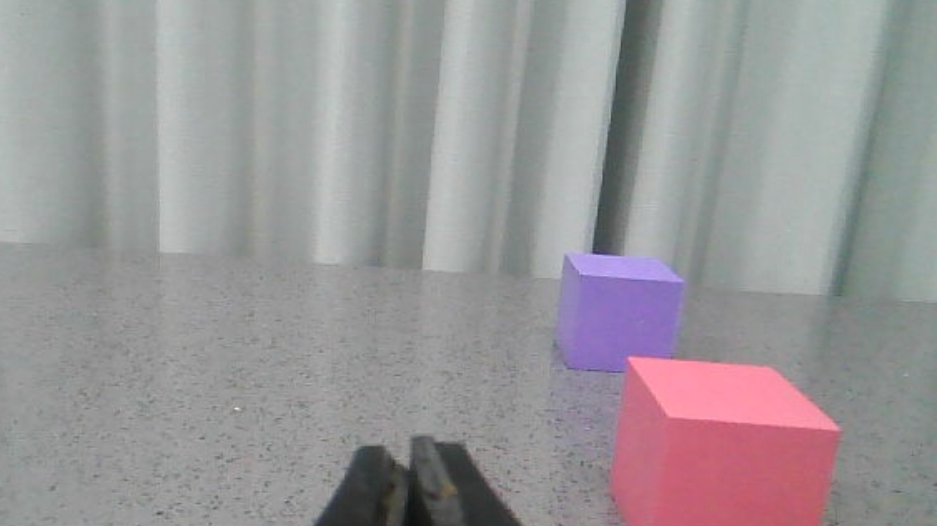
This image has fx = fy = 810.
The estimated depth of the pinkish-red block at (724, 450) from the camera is 28 cm.
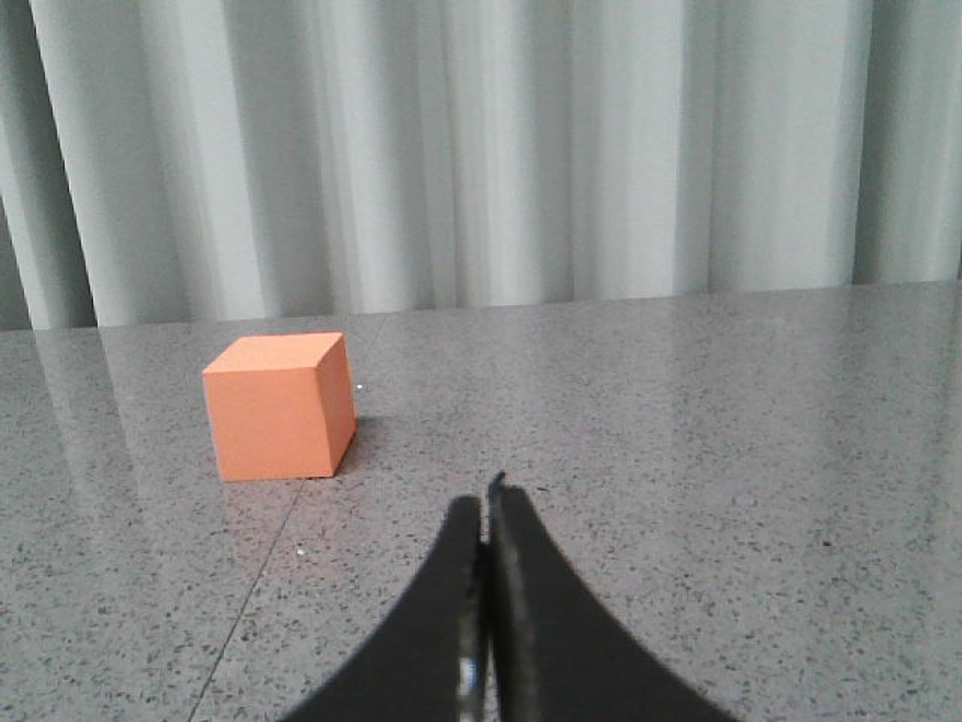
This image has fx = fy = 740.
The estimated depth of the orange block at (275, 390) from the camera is 38 cm.
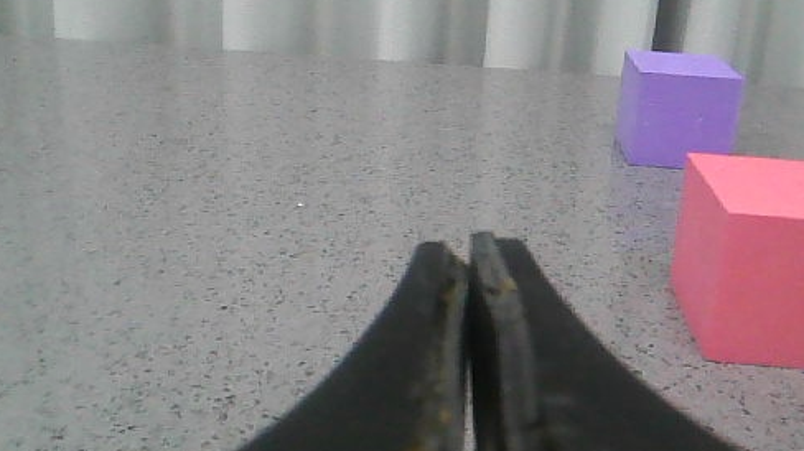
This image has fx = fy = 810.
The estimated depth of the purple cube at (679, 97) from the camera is 48 cm.
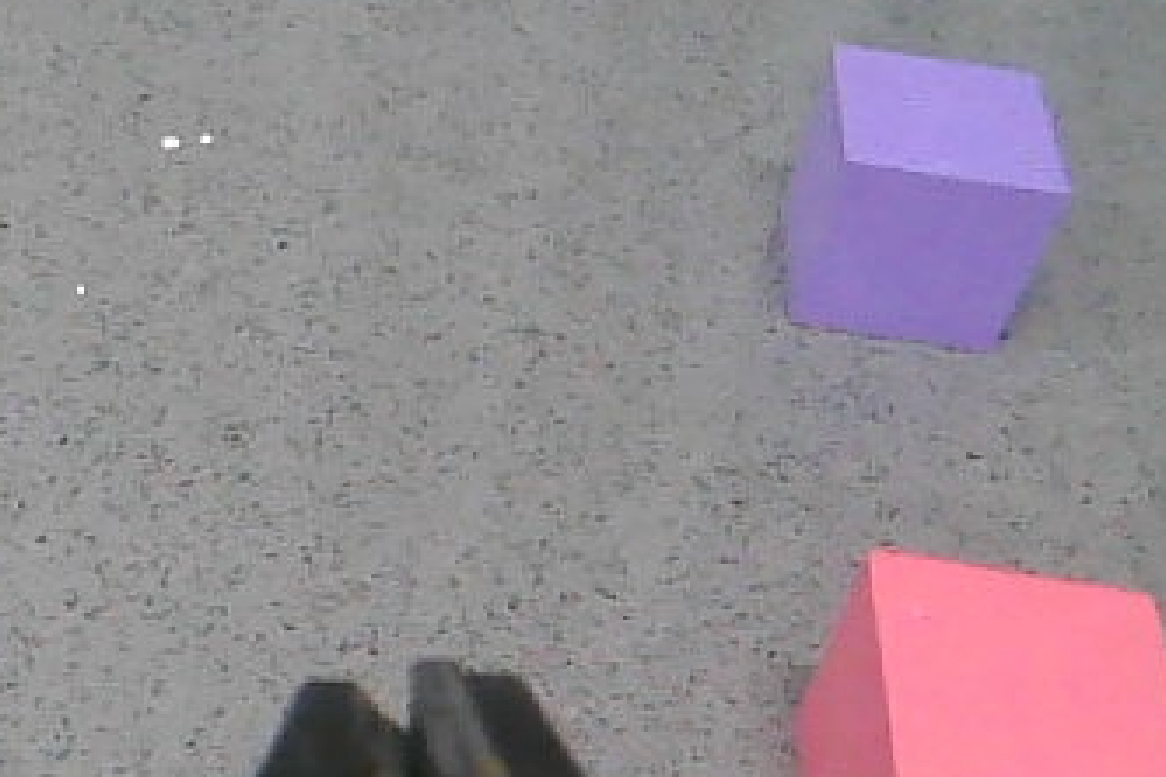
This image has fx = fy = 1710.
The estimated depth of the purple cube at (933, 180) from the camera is 46 cm.
